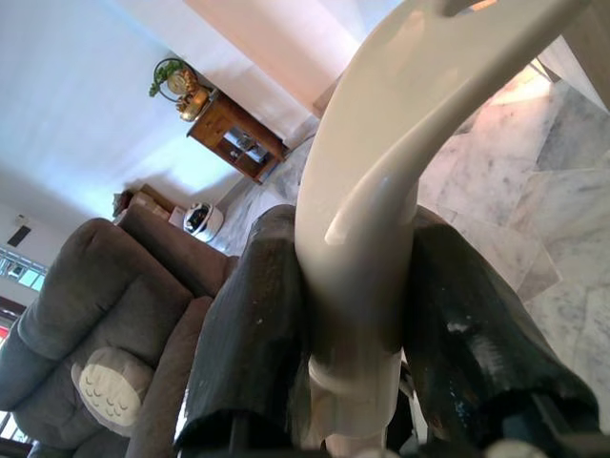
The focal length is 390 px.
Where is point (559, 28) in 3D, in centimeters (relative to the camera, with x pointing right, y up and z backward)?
(5.1, 3.9, -7.6)

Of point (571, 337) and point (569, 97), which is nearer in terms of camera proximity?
point (571, 337)

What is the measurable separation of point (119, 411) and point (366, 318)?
124.4 cm

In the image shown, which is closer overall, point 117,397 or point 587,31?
point 587,31

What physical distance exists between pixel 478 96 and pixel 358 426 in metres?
0.081

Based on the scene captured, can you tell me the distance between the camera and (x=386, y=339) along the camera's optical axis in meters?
0.076

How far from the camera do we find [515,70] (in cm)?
7.6

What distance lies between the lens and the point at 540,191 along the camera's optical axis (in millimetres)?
1042

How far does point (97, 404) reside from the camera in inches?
43.69

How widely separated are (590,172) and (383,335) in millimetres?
1137

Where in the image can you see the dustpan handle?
(380,143)

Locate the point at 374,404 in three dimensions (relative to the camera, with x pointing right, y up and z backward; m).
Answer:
(0.017, -0.043, -0.093)

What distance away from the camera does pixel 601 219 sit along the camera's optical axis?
883mm

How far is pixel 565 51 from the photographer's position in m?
0.854

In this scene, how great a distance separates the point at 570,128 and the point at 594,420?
125.5 centimetres

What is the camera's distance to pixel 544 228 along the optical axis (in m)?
0.978

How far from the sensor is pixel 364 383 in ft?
0.281

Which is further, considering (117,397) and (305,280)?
(117,397)
